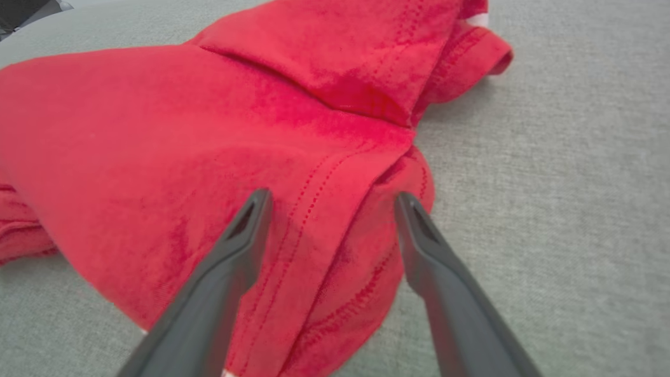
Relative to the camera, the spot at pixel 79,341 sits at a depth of 5.3 inches.
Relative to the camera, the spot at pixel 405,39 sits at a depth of 4.4 inches.
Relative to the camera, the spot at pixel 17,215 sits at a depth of 5.2 inches.
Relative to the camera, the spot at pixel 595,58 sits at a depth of 6.4 inches.
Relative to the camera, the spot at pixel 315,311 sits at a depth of 4.3 inches.
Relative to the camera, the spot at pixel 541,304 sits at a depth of 4.2 inches.
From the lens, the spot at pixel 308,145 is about 4.8 inches away.
